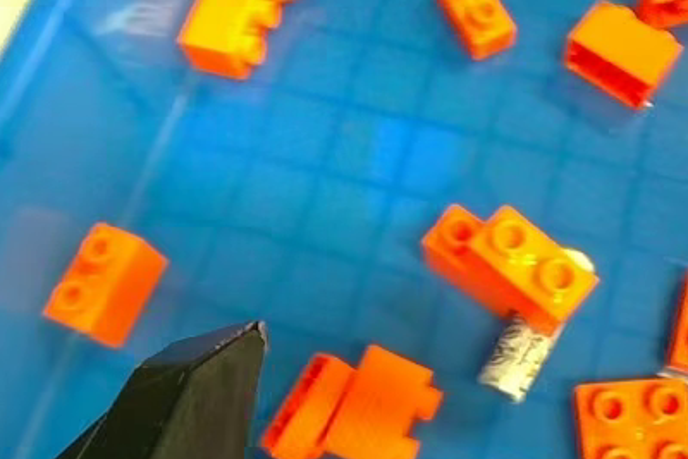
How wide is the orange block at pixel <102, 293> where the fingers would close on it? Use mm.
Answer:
23 mm
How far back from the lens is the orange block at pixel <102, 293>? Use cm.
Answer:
19 cm
